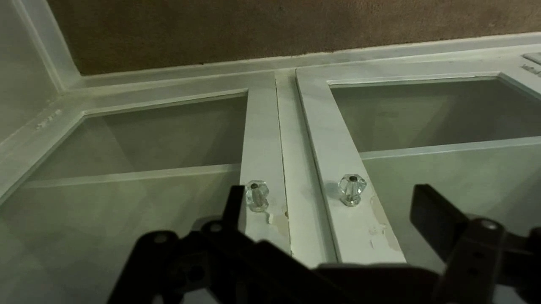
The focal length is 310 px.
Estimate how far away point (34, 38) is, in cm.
67.4
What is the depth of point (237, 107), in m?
0.690
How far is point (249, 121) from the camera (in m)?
0.528
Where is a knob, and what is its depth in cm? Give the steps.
Position in the image: (352, 188)
Edges: (344, 204), (356, 174)
Span in pixels = √((356 − 344)² + (204 − 174)²) = 32 px
Physical span ≈ 3.7 cm
Distance from the camera = focal length × physical span / span in pixels = 310 × 3.7 / 32 = 35.8 cm
